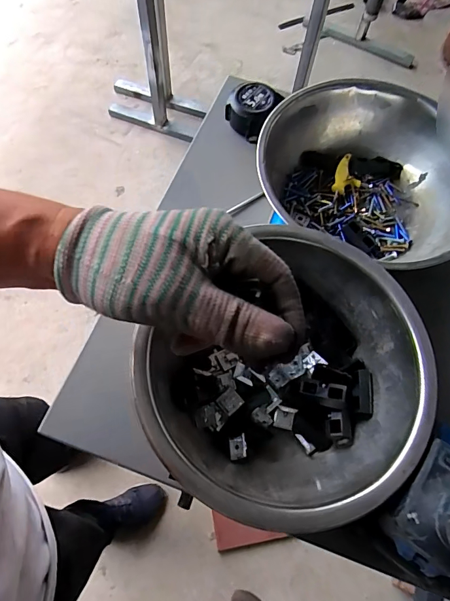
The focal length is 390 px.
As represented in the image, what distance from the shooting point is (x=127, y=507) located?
1.09 meters

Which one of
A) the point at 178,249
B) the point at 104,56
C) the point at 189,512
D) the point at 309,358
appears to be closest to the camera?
the point at 178,249

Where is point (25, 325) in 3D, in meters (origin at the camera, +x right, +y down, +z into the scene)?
(-0.709, 0.089, 1.374)

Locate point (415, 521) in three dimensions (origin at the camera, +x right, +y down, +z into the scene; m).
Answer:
(0.127, 0.148, 0.259)

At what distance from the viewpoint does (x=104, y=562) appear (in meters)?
1.10

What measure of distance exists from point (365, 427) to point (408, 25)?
106.55 inches

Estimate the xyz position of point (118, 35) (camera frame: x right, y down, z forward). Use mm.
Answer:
(-539, -1342, 1963)

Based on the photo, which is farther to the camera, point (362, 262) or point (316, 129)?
point (316, 129)

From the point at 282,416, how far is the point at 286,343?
0.18 meters

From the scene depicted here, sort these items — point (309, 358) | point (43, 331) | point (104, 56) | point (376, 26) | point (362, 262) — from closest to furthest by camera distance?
point (362, 262) → point (309, 358) → point (43, 331) → point (104, 56) → point (376, 26)

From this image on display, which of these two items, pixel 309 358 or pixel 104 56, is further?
pixel 104 56

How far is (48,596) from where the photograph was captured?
42.8 cm

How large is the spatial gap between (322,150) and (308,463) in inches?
14.08

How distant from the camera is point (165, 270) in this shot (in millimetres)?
195

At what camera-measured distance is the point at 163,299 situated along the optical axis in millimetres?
194

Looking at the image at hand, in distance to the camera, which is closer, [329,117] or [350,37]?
[329,117]

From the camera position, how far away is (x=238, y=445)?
0.34 meters

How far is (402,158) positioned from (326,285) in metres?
0.21

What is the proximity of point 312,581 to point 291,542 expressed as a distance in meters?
0.11

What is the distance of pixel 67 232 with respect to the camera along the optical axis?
8.02 inches

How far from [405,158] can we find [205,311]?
39.8cm

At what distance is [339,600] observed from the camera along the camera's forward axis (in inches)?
43.08

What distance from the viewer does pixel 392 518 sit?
0.886 feet
